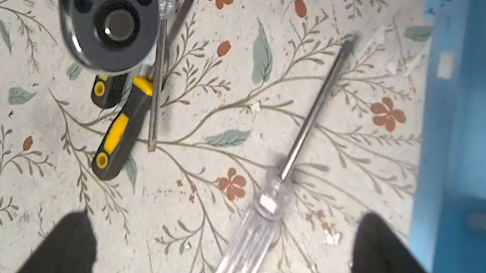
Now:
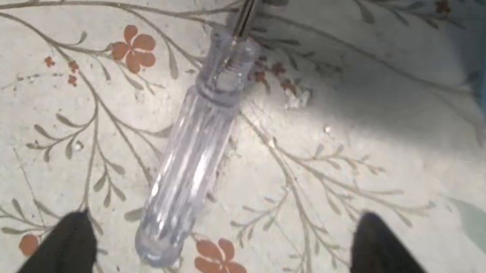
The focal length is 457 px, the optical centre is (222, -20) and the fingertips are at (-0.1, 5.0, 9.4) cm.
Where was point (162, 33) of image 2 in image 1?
[251, 176]
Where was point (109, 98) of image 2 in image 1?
[213, 215]
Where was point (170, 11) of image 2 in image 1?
[257, 163]
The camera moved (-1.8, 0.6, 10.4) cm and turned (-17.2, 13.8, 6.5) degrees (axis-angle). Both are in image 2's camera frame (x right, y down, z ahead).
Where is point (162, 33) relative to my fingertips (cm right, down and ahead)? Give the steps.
Same point in image 1: (251, 176)
Lens distortion: small
Corrected for the turn = (251, 176) rotated by (17.2, -13.8, -6.5) degrees = (155, 31)
Parallax in x = 155 − 162 = -7 px, too small to triangulate
Depth ≈ 14.7 cm
Right of the camera = (x − centre x) × depth ÷ focal length = (162 − 222) × 14.7 ÷ 457 = -1.9 cm
Down from the camera = (y − centre y) × depth ÷ focal length = (33 − (-20)) × 14.7 ÷ 457 = 1.7 cm
Offset = (right, down, depth) − fingertips = (-1.9, 1.7, 14.7) − (-0.1, 5.0, 9.4) = (-1.8, -3.3, 5.3) cm
Between the fingers? no
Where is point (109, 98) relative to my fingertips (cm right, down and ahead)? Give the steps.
Same point in image 1: (213, 215)
Lens distortion: small, but non-square pixels can throw off triangulation
Depth ≈ 15.6 cm
Right of the camera ≈ -3.8 cm
Down from the camera ≈ 3.8 cm
Offset = (right, down, depth) − fingertips = (-3.8, 3.8, 15.6) − (-0.1, 5.0, 9.4) = (-3.7, -1.2, 6.2) cm
Between the fingers? no
